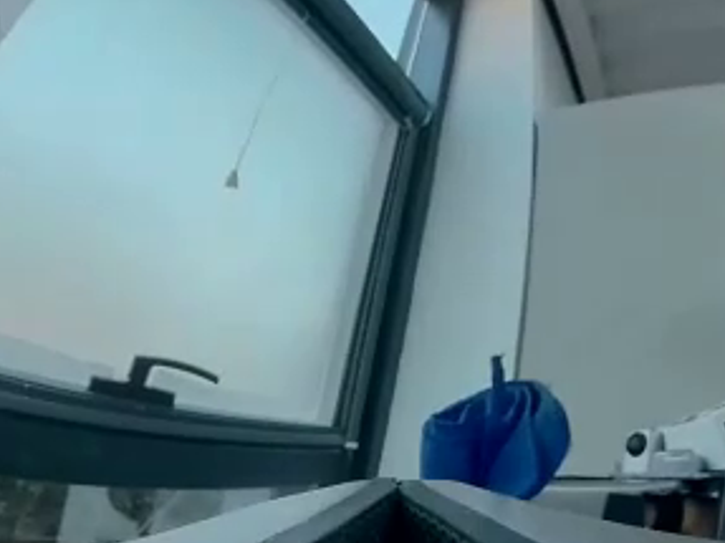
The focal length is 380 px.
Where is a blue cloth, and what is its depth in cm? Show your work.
Position in the image: (498, 440)
Endpoints: (456, 403), (542, 488)
Apparent span = sqrt((542 - 456)^2 + (488 - 403)^2) = 121 px
Physical span ≈ 6.1 cm
Distance from the camera = focal length * physical span / apparent span = 380 * 6.1 / 121 = 19.2 cm
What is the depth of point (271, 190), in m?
0.667
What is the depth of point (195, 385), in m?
0.555
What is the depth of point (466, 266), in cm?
77.5
